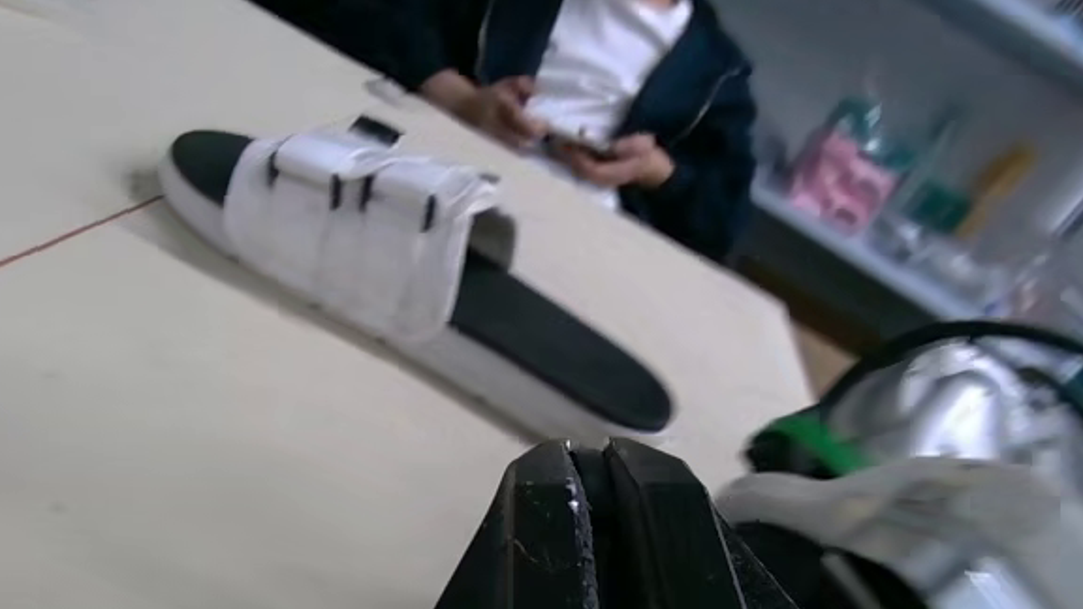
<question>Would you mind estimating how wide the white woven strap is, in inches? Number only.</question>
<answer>4.1</answer>
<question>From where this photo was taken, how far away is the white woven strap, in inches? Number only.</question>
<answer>12.2</answer>
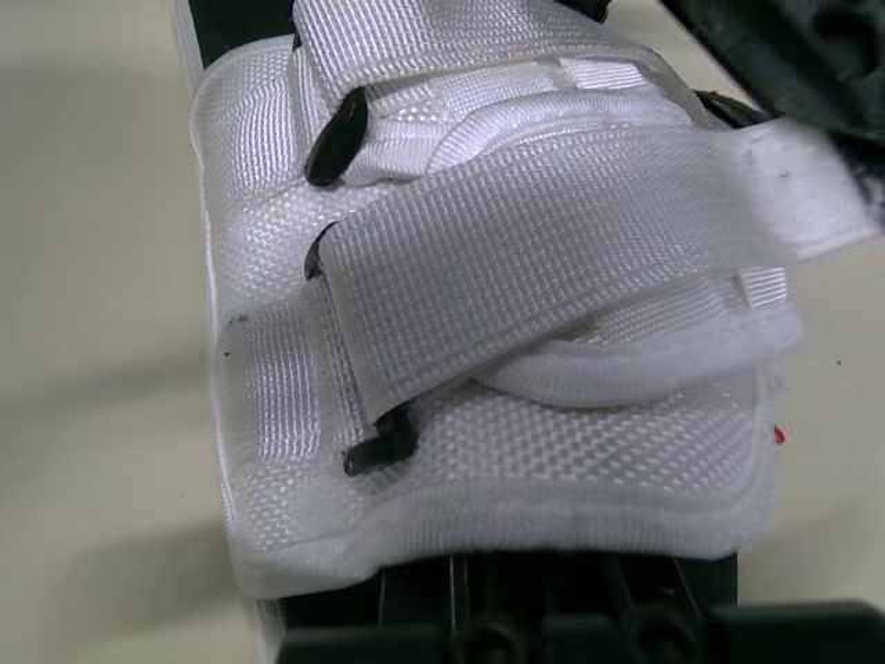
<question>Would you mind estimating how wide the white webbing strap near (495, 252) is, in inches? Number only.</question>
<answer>0.9</answer>
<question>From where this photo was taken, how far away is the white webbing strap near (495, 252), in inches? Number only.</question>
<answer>2.5</answer>
